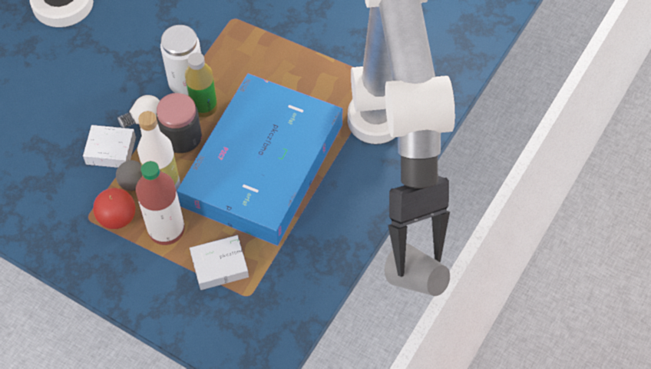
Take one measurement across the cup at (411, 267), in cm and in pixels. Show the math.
Actual size ≈ 10.3 cm
Edge pixels: (386, 260), (449, 278)
Size in pixels = √((449 − 386)² + (278 − 260)²) = 66 px
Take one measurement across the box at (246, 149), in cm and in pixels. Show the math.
Actual size ≈ 20.9 cm
Edge pixels: (212, 131), (310, 183)
Size in pixels = √((310 − 212)² + (183 − 131)²) = 111 px
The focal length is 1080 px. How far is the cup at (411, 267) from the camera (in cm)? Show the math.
Distance = focal length × actual size / size in pixels = 1080 × 10.3 / 66 = 168.5 cm
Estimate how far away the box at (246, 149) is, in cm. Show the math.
Distance = focal length × actual size / size in pixels = 1080 × 20.9 / 111 = 203.4 cm
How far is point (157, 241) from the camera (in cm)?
195.4
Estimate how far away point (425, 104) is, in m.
1.549
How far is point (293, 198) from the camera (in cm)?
194.6
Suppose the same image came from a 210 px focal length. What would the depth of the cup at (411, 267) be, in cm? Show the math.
Distance = focal length × actual size / size in pixels = 210 × 10.3 / 66 = 32.8 cm
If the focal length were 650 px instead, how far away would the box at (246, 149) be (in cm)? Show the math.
Distance = focal length × actual size / size in pixels = 650 × 20.9 / 111 = 122.4 cm
